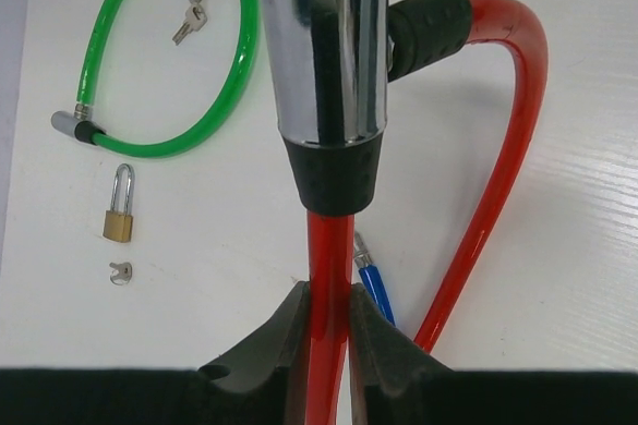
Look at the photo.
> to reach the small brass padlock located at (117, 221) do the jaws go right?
no
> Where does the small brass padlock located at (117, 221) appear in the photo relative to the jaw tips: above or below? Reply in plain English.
The small brass padlock located at (117, 221) appears above the jaw tips in the photo.
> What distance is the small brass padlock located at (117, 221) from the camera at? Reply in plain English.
It's 397 millimeters away.
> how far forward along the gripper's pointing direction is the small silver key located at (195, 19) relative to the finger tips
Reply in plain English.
277 millimeters from the fingertips.
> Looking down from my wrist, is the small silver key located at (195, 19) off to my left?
yes
